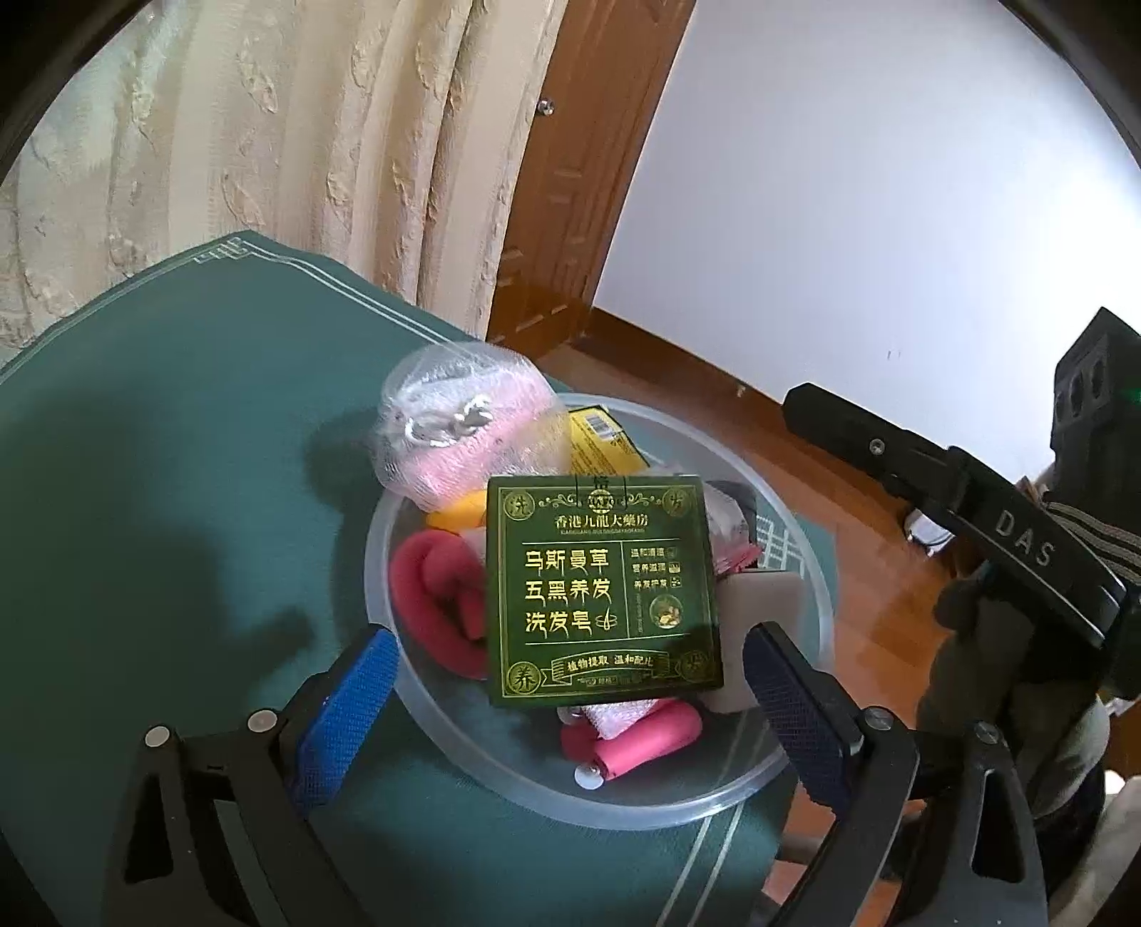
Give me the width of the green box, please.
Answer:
64 mm
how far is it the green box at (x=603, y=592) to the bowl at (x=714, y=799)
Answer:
94 mm
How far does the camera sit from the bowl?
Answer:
126 mm
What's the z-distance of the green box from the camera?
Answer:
118 mm
